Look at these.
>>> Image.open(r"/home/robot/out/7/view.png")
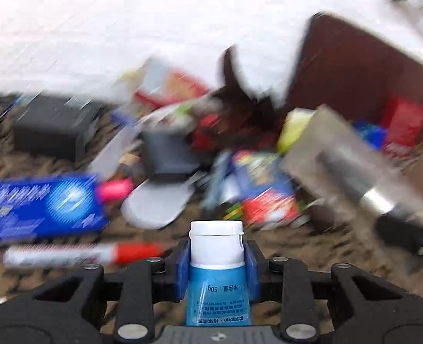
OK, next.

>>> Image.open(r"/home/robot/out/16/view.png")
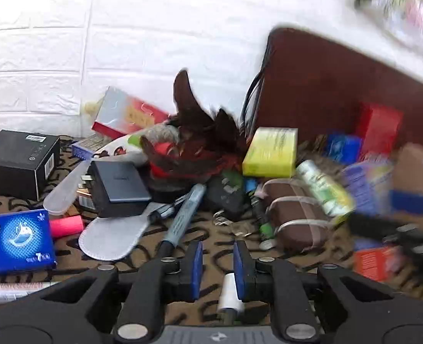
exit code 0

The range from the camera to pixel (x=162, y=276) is 3.6 in.
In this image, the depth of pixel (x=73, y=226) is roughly 10.8 in.
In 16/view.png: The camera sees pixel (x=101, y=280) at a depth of 3.2 in.
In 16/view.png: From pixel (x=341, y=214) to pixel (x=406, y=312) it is 13.3 in.
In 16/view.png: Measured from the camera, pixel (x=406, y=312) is 2.2 in away.
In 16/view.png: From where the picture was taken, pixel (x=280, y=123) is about 22.2 in away.
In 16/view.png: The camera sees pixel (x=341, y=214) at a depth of 14.4 in.
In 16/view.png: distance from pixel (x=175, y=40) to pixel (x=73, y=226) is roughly 13.5 in
